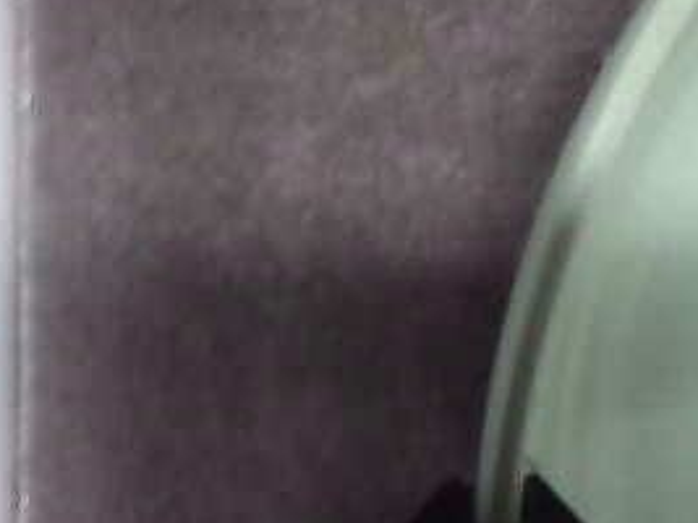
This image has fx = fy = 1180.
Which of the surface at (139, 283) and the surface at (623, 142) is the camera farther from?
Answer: surface at (139, 283)
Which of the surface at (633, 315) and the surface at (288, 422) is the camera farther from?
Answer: surface at (288, 422)
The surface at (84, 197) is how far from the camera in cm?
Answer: 15.6
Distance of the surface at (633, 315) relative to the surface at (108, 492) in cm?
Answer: 7.3
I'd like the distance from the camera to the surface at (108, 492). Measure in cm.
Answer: 16.2
